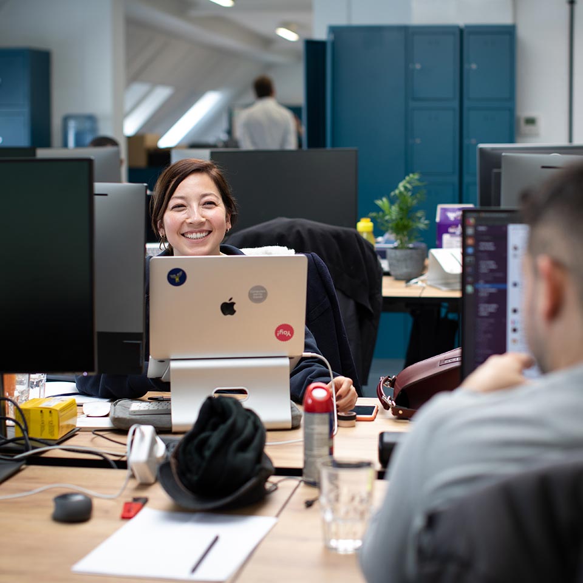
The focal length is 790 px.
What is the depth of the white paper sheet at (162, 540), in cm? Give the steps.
Edge pixels: (73, 570), (275, 519)
Physical size ≈ 28.9 cm
Size in pixels = sqrt((275 - 73)^2 + (570 - 519)^2) = 208 px
Distance from the camera = focal length * physical size / size in pixels = 790 * 28.9 / 208 = 109.8 cm
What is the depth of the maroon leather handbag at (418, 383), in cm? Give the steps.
Edge pixels: (378, 399), (461, 366)
Physical size ≈ 19.0 cm
Size in pixels = sqrt((461 - 378)^2 + (399 - 366)^2) = 89 px
Distance from the camera = focal length * physical size / size in pixels = 790 * 19.0 / 89 = 168.7 cm
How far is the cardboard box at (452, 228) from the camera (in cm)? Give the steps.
Edge pixels: (454, 203), (454, 248)
Physical size ≈ 19.8 cm
Size in pixels = 248 - 203 = 45 px
Distance from the camera = focal length * physical size / size in pixels = 790 * 19.8 / 45 = 347.6 cm
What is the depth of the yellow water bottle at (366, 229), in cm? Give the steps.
Edge pixels: (368, 217), (372, 245)
Physical size ≈ 12.8 cm
Size in pixels = sqrt((372 - 368)^2 + (245 - 217)^2) = 28 px
Distance from the camera = focal length * physical size / size in pixels = 790 * 12.8 / 28 = 361.1 cm
